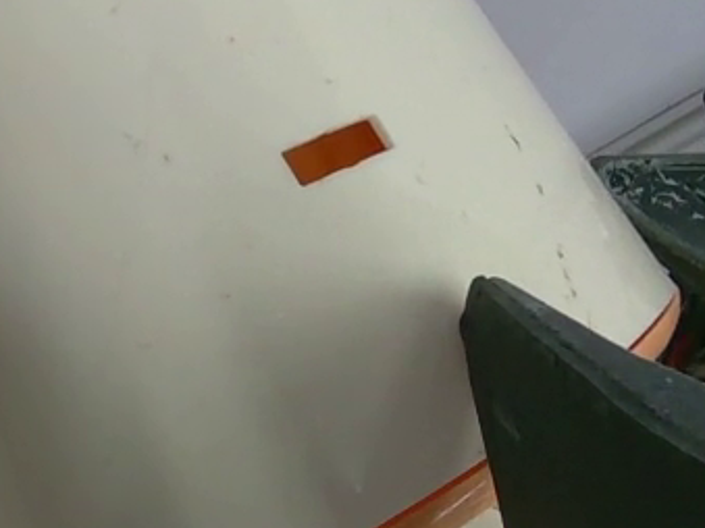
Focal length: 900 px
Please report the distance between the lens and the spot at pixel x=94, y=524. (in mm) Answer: 146
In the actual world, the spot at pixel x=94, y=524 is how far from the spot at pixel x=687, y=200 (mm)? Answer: 209
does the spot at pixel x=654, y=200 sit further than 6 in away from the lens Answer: yes
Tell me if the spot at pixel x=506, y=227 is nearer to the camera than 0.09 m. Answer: no
